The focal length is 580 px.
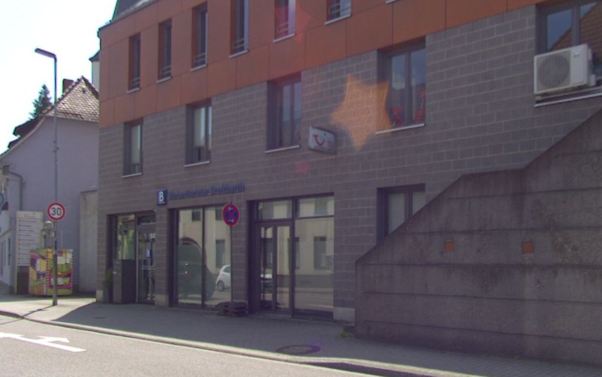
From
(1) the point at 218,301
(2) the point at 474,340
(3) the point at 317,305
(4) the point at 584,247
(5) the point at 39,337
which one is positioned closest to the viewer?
(4) the point at 584,247

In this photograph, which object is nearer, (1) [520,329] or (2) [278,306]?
(1) [520,329]

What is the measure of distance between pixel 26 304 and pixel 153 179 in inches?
251

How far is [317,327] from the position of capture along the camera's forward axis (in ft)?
39.1

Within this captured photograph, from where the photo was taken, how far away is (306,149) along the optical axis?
14184mm

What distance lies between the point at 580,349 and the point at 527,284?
1.10 meters

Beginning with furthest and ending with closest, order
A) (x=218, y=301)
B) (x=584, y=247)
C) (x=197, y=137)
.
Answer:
(x=197, y=137), (x=218, y=301), (x=584, y=247)

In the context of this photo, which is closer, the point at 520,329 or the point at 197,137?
the point at 520,329

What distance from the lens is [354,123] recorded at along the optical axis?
13.3 meters

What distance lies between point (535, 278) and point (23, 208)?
23407mm

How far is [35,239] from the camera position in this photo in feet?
83.2

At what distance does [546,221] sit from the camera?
27.0 ft

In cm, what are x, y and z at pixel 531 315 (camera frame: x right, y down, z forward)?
(333, 178, 821)

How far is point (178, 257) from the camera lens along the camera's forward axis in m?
18.0

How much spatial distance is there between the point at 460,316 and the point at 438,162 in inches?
147

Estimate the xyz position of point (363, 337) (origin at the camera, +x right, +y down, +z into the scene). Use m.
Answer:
(1.11, 2.58, 10.12)

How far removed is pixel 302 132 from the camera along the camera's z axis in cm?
1431

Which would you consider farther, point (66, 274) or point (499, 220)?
point (66, 274)

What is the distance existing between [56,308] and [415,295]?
40.7 ft

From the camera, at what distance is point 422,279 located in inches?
373

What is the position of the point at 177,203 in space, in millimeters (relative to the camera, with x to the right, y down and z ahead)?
(-3764, 473, 17588)

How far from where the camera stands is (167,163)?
714 inches

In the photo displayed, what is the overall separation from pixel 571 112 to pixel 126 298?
14.5 meters
